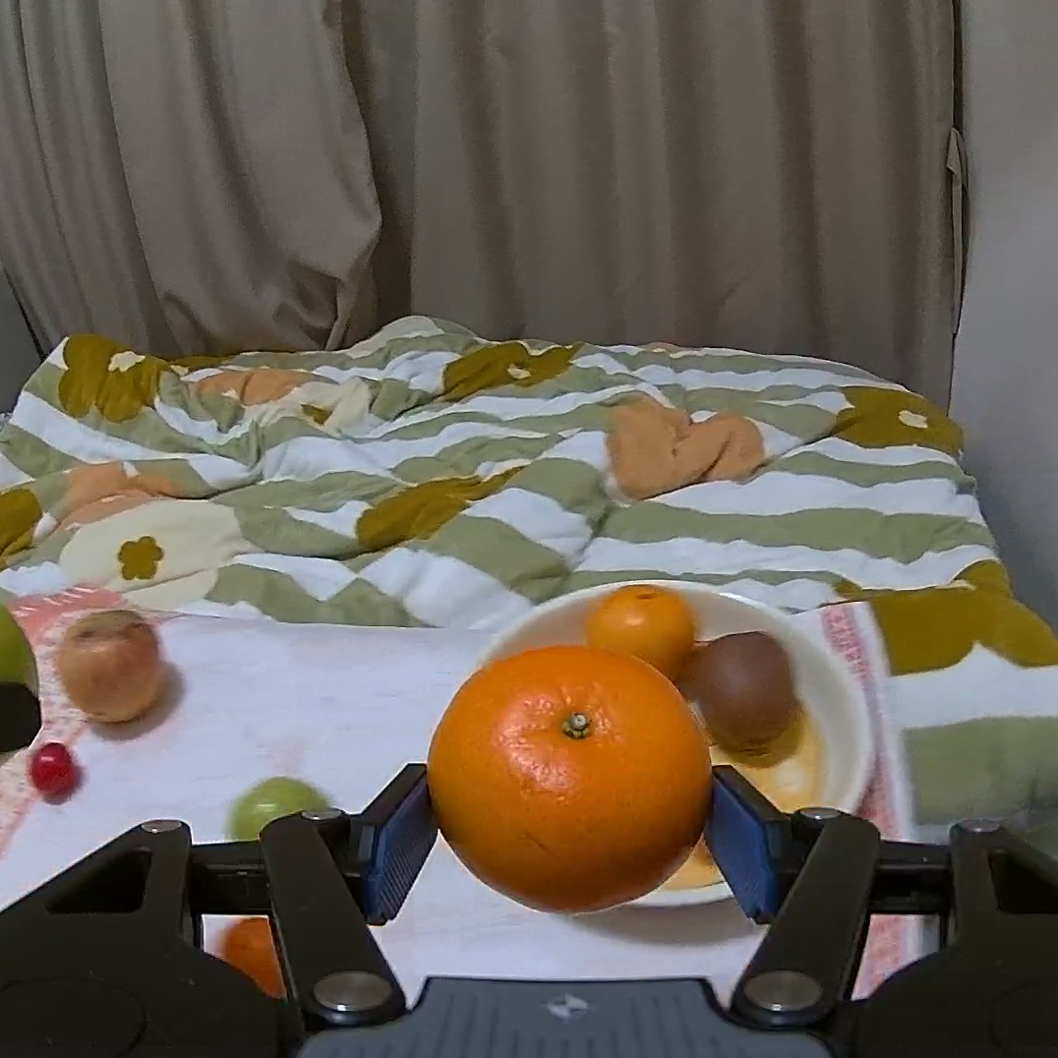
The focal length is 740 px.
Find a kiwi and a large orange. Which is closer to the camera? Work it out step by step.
Kiwi: pixel (742, 676), depth: about 34.0 cm
Large orange: pixel (567, 761), depth: about 11.6 cm
Depths: 11.6 < 34.0
Closer: large orange
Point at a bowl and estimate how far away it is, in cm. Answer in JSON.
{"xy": [830, 694], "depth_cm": 34.8}
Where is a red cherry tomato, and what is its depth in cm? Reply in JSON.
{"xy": [54, 774], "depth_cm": 33.7}
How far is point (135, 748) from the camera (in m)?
0.375
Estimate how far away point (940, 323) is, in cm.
115.0
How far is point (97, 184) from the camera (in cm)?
116.2
